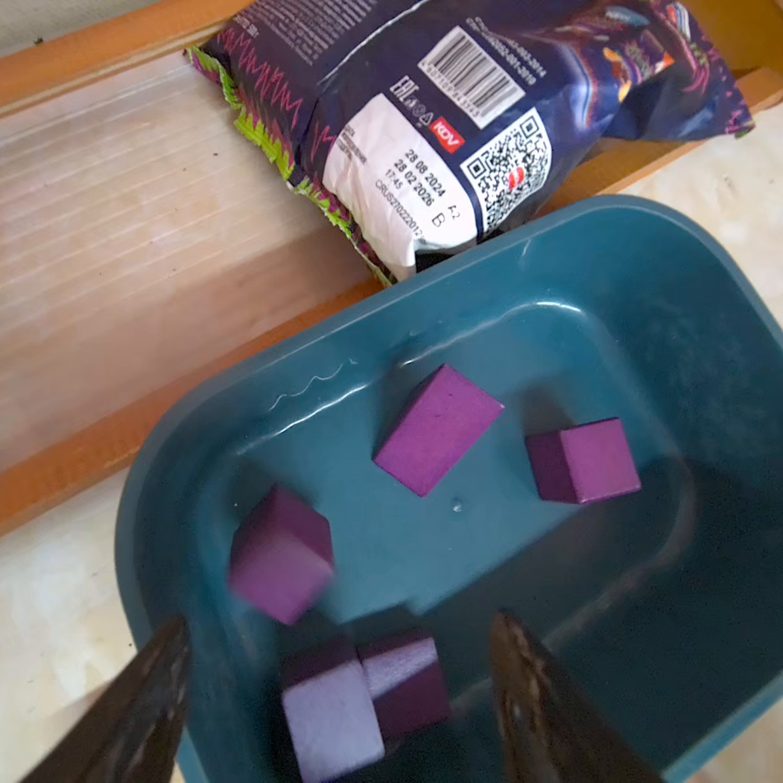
Horizontally in the image, the dark purple cube seen at 280,550 is, relative to the purple brick seen at 449,414, to the left.
In the frame, the dark purple cube seen at 280,550 relative to the teal storage bin seen at 693,588 is on the left.
Vertical direction in the photo, the teal storage bin seen at 693,588 to the purple brick seen at 449,414: up.
The vertical direction in the picture that takes the purple brick seen at 449,414 to the dark purple cube seen at 280,550 is down.
